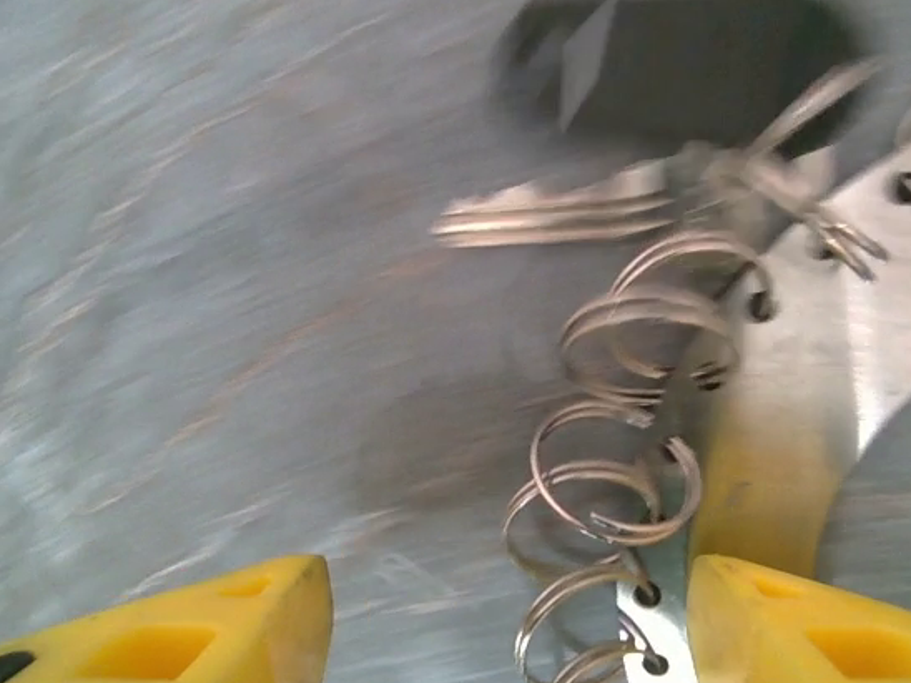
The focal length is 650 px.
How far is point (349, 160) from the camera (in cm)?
10.1
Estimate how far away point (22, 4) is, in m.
0.11
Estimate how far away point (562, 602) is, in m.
0.10
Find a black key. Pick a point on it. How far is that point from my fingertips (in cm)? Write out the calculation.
Where the fingertips would meet: at (509, 584), depth ~ 9.3 cm
Black key: at (660, 70), depth ~ 9.1 cm
Ahead = object depth - fingertip depth = 9.1 - 9.3 = -0.2 cm
Right of the fingertips ~ 2.1 cm
Down from the fingertips ~ -7.3 cm
Distance = sqrt(ahead**2 + right**2 + down**2) = sqrt((-0.2)**2 + 2.1**2 + (-7.3)**2) = 7.6 cm
